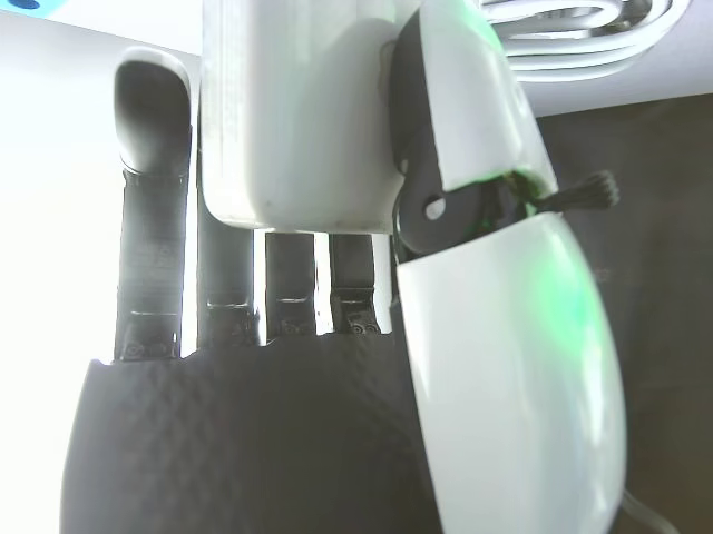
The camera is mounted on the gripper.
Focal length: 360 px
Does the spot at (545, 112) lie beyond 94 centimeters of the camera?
No.
